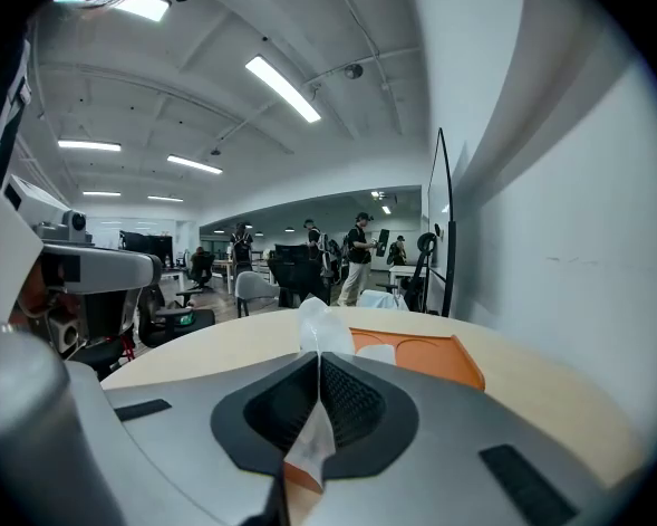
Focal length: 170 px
orange box in view - Yes.
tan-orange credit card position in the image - Not in frame.
